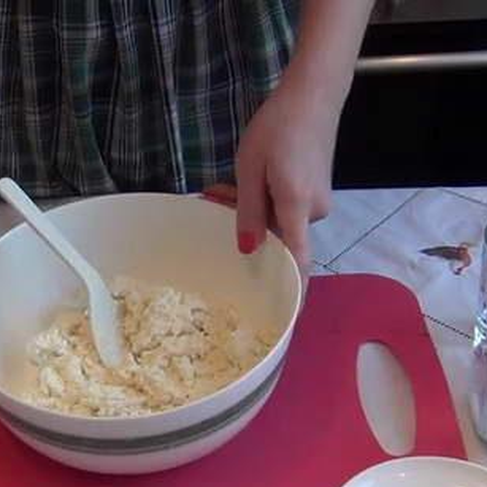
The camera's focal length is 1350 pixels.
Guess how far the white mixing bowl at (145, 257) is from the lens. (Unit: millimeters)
Somewhere near 938 millimeters.
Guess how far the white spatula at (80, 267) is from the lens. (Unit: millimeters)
Somewhere near 862 millimeters.
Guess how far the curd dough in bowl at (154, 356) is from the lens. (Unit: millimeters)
Somewhere near 861 millimeters.
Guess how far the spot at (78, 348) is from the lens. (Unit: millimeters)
Somewhere near 885 millimeters.
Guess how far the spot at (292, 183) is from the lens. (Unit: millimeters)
Somewhere near 828 millimeters.
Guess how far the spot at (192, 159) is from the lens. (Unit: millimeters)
Somewhere near 1036 millimeters.
